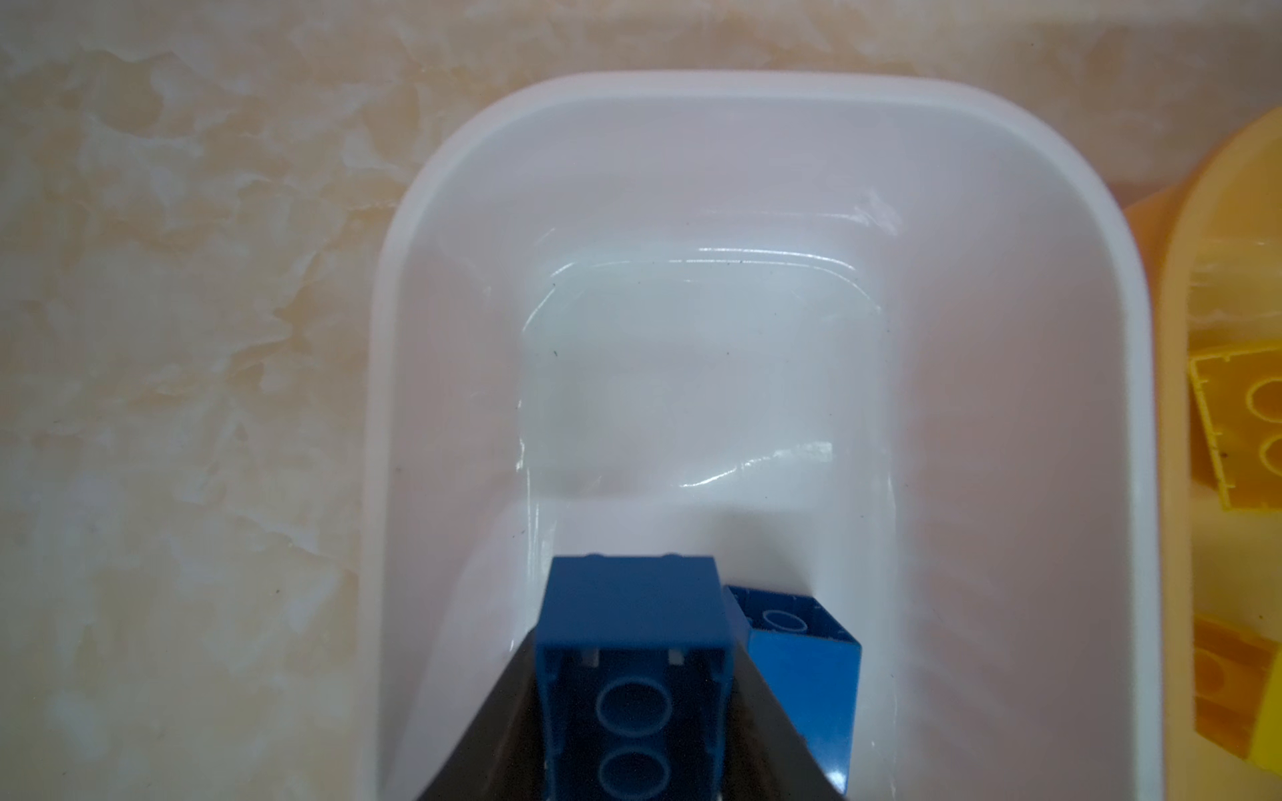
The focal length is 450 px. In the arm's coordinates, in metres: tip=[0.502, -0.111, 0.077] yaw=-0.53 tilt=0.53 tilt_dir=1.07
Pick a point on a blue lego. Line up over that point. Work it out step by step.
Blue lego: at (634, 609)
Spot straight below the gripper: (628, 650)
Gap right in the picture ≈ 0.002 m
Gap up in the picture ≈ 0.013 m
Picture right, in the arm's axes = (cos(yaw), sin(yaw)) = (cos(-0.53), sin(-0.53)) = (0.863, -0.506)
Picture up, in the arm's axes = (-sin(yaw), cos(yaw)) = (0.506, 0.863)
Move = gap right × picture right + gap up × picture up = 0.002 × (0.863, -0.506) + 0.013 × (0.506, 0.863) = (0.008, 0.010) m
Target = tip + move = (0.502, -0.111) + (0.008, 0.010) = (0.510, -0.101) m
Length of the move = √(0.008² + 0.010²) = 0.013 m
Lined up before the move (within 0.02 m)? 0.013 < 0.02, so yes
